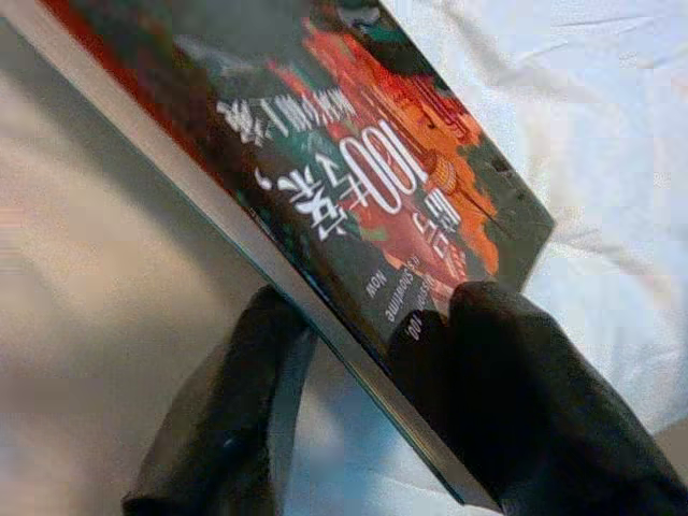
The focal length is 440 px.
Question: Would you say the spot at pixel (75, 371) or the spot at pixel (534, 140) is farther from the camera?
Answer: spot at pixel (534, 140)

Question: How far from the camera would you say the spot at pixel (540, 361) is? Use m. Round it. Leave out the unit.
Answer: 0.06

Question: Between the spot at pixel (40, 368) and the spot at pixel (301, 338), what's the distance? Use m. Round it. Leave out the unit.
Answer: 0.05

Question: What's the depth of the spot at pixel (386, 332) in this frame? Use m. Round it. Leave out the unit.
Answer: 0.08

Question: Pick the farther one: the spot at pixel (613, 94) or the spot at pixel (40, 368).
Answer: spot at pixel (613, 94)

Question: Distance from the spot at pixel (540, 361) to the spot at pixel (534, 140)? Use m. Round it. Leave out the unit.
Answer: 0.15

